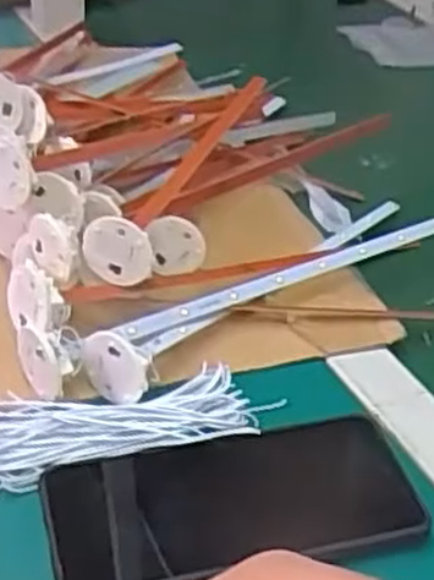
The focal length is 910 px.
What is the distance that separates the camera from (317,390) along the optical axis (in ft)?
1.540

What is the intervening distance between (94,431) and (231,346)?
9.9 cm

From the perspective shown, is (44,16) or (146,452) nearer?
(146,452)

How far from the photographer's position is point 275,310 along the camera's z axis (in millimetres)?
519

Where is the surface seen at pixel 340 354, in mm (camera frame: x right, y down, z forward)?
(68, 35, 497)

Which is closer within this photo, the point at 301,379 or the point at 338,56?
the point at 301,379

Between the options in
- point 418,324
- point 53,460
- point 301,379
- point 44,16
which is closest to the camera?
point 53,460

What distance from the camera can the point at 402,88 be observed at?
2.863 feet

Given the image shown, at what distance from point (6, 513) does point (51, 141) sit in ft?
0.763

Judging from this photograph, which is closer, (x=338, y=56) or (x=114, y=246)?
(x=114, y=246)

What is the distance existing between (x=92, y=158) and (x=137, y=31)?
0.419 meters

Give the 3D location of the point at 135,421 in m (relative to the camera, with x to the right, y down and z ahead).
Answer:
(-0.039, 0.062, 0.431)

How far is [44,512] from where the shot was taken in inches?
15.79

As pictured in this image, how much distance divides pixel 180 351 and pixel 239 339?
3.6 cm

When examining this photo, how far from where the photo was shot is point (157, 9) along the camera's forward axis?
921mm

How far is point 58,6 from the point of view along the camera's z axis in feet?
2.674

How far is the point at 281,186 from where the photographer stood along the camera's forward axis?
25.50 inches

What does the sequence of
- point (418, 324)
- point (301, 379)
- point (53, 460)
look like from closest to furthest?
point (53, 460) → point (301, 379) → point (418, 324)

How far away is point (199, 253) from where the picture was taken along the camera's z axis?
1.748 ft

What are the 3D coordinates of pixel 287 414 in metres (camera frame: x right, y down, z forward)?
(0.035, 0.062, 0.450)

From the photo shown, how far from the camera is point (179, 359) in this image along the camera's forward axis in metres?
0.478

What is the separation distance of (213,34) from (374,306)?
0.476 m

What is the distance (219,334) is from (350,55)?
1.563 ft
